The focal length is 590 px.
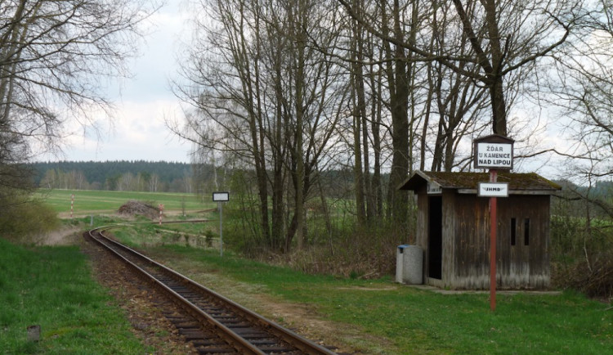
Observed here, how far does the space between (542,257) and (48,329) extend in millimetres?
11463

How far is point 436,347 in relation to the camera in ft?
27.7

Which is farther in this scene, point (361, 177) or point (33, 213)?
point (33, 213)

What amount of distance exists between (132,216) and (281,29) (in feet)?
164

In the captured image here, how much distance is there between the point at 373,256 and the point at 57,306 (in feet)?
33.1

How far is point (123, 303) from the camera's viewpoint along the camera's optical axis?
40.0ft

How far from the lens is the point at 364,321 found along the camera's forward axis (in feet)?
33.7

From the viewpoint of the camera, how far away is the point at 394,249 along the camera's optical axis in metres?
18.4

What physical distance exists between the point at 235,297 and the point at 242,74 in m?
15.1

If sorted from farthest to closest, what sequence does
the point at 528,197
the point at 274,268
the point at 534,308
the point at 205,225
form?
the point at 205,225 → the point at 274,268 → the point at 528,197 → the point at 534,308

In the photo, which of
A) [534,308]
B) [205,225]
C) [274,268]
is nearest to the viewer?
[534,308]

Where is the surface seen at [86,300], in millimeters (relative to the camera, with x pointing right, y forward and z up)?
(-4464, 12000, -2493)

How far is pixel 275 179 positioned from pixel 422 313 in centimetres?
1764

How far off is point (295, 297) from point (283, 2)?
14.2 meters

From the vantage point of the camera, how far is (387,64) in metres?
22.7

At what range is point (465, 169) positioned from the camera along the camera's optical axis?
918 inches

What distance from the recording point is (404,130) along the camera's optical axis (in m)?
22.2

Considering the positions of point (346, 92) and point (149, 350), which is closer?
point (149, 350)

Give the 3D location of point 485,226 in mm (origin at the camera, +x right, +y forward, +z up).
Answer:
(4408, 14617, -1221)

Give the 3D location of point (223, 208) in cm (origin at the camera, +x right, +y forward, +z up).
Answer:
(-444, 3169, -168)

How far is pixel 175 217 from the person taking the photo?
2798 inches

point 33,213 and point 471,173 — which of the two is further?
point 33,213

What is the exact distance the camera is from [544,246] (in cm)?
1493
